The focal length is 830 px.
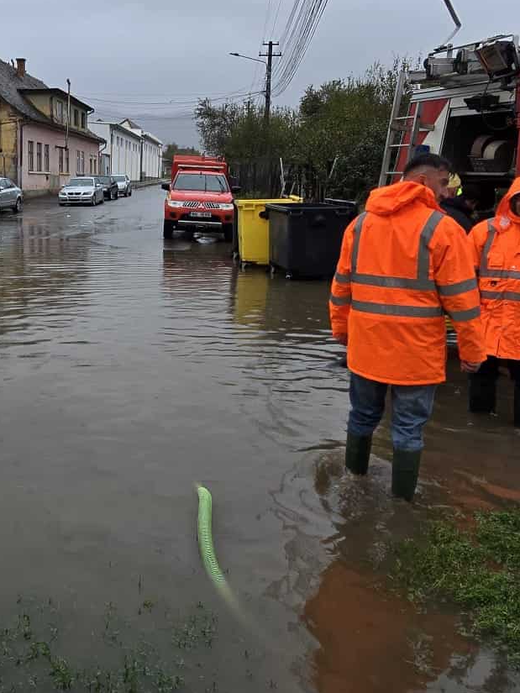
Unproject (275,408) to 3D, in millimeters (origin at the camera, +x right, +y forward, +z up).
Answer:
(83, 6199, -447)

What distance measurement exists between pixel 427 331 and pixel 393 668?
5.78 feet

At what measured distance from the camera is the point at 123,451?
5.02m

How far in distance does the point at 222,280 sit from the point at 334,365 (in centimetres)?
607

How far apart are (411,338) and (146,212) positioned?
33.6 metres

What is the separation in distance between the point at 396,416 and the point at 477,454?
4.19ft

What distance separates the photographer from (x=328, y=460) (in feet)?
17.0

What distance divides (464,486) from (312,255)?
870 cm

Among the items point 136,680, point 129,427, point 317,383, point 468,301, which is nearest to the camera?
point 136,680

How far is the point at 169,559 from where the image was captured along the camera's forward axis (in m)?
3.70

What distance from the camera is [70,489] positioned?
14.3 feet

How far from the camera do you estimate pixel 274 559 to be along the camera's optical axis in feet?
12.5

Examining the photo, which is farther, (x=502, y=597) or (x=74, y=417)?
(x=74, y=417)

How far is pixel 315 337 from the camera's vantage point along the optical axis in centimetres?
908

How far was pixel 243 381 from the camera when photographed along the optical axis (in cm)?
693

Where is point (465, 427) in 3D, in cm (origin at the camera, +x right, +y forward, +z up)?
(138, 612, -55)

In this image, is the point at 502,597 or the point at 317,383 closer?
the point at 502,597

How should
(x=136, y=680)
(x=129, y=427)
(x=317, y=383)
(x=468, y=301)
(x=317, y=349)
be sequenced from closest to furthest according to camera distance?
(x=136, y=680) < (x=468, y=301) < (x=129, y=427) < (x=317, y=383) < (x=317, y=349)

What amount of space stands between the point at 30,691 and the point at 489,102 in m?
7.39

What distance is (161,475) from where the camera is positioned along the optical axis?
4.66 m

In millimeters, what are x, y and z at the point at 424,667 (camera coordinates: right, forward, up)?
(558, 3143, -1130)

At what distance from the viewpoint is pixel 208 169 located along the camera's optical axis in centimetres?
2157

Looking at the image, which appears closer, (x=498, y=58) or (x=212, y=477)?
(x=212, y=477)
